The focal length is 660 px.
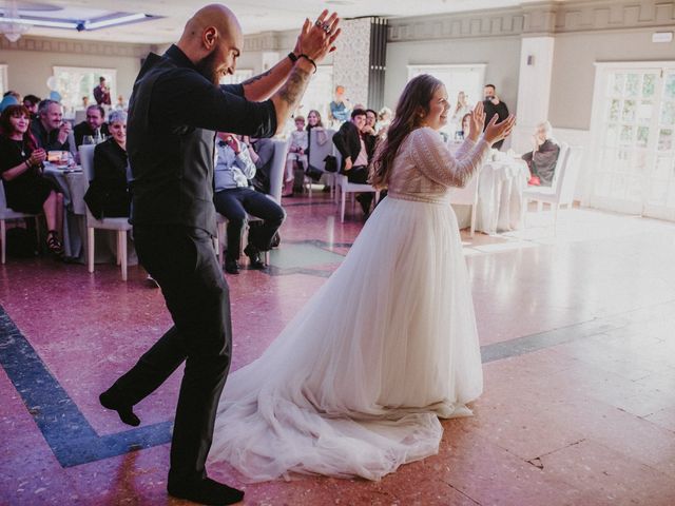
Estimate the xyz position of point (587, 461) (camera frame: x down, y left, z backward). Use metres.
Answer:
(0.78, -0.94, -2.47)

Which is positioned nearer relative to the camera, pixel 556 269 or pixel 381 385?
pixel 381 385

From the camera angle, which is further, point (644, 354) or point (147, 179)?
point (644, 354)

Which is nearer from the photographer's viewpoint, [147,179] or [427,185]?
[147,179]

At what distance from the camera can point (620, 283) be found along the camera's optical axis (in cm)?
520

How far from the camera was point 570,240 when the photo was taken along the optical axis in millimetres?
6828

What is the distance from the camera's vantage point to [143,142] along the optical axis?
1880 millimetres

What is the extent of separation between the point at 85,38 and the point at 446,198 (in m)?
20.3

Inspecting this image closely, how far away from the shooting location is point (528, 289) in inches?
195

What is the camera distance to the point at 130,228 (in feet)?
15.6

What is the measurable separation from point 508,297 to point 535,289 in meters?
0.37

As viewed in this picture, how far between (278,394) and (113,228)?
267 centimetres

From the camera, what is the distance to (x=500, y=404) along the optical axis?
294 centimetres

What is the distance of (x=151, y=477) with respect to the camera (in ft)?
7.33

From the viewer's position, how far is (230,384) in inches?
111

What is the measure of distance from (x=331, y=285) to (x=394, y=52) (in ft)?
35.0

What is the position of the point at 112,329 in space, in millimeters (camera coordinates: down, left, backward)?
(434, 1277, -3748)

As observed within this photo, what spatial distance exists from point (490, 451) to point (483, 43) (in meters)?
9.58

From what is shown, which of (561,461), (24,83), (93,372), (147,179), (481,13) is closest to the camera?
(147,179)

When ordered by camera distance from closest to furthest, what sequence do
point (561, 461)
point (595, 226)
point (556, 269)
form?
point (561, 461), point (556, 269), point (595, 226)

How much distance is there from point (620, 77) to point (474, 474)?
26.6 ft

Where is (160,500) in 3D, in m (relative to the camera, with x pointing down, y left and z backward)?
(0.79, 0.56, -2.10)

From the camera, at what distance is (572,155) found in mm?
7129
